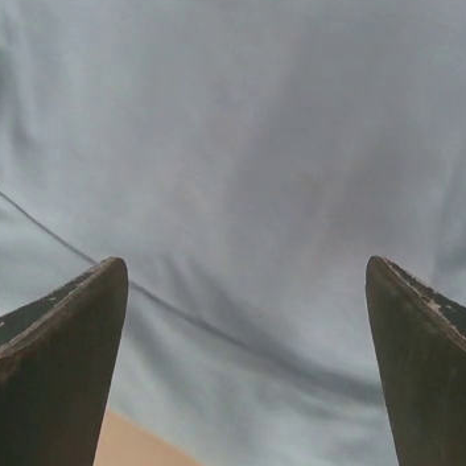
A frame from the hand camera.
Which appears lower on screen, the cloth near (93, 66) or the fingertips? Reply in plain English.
In the image, the fingertips appear lower than the cloth near (93, 66).

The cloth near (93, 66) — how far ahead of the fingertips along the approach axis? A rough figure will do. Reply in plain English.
The gripper's remaining advance to be level with the cloth is 10 centimeters.

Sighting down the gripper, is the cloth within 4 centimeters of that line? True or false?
false

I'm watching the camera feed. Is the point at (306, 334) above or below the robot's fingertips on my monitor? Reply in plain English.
The point at (306, 334) appears below the robot's fingertips in the shot.

